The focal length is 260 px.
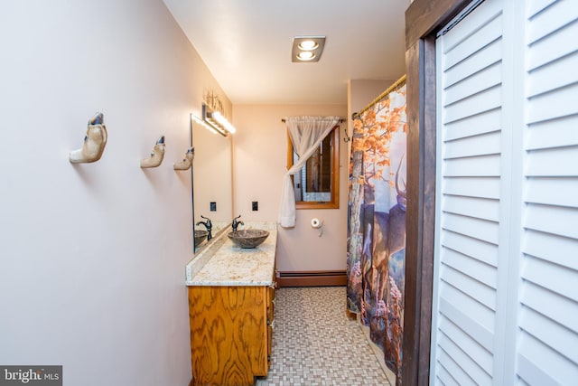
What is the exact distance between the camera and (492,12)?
2.15 ft

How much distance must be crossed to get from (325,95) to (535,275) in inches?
106

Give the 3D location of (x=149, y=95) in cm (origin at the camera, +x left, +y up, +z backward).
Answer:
(65, 45, -120)

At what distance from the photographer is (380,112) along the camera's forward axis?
1.75m

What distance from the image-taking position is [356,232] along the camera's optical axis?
2424mm

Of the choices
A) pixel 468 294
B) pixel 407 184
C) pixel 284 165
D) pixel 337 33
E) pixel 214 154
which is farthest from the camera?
pixel 284 165

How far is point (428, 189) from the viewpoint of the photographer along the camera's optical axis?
2.92 feet

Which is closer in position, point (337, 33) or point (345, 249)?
point (337, 33)

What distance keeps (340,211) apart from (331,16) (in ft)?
7.52

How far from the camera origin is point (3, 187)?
57 centimetres

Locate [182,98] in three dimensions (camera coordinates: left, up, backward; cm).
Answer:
(66, 58, -160)

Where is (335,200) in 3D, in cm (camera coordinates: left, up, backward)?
(-61, -9, -335)

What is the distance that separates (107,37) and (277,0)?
0.85 meters

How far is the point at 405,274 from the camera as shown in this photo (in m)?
0.99

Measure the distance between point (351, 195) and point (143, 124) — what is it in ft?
6.39

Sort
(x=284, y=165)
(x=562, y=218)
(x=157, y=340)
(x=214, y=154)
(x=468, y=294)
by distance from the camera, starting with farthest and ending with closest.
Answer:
(x=284, y=165)
(x=214, y=154)
(x=157, y=340)
(x=468, y=294)
(x=562, y=218)

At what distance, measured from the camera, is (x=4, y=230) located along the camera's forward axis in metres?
0.57

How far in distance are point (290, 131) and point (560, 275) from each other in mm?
2916

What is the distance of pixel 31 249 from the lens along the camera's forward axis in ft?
2.07

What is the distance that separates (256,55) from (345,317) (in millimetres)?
2580

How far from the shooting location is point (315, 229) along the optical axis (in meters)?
3.37

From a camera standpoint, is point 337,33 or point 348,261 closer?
point 337,33

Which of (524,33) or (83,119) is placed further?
(83,119)
